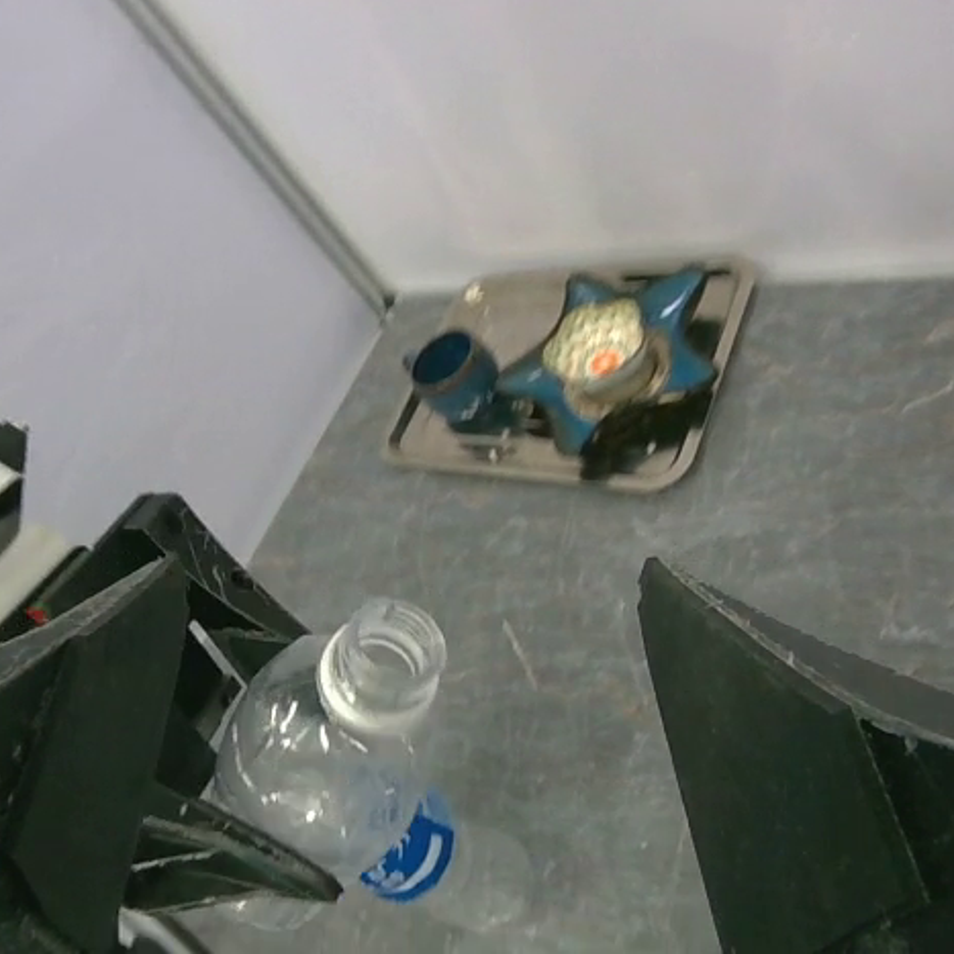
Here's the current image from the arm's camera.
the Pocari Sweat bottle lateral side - left
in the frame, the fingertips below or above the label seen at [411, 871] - above
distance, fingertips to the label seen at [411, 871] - 34.9 cm
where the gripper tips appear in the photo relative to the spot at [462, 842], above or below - above
